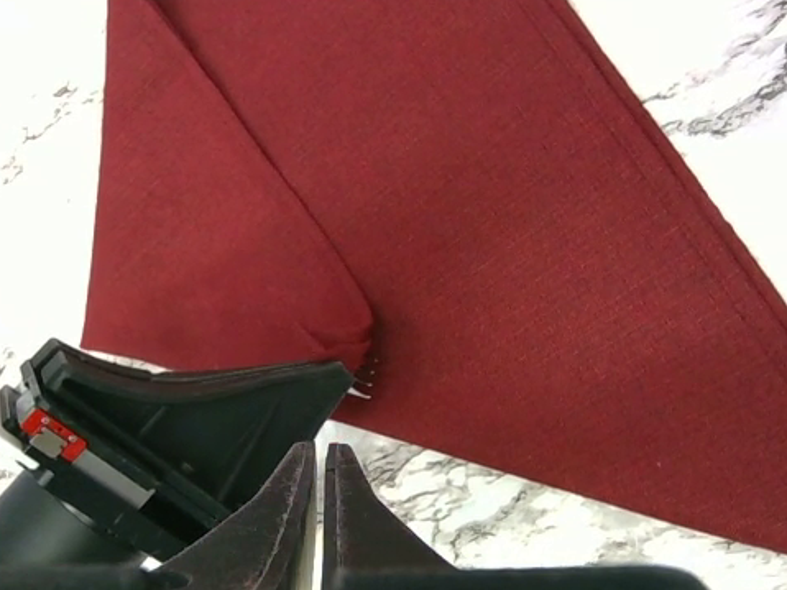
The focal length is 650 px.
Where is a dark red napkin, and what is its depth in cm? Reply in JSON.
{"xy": [421, 152], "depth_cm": 30.9}
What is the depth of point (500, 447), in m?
0.303
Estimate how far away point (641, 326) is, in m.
0.274
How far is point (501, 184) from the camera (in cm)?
29.4
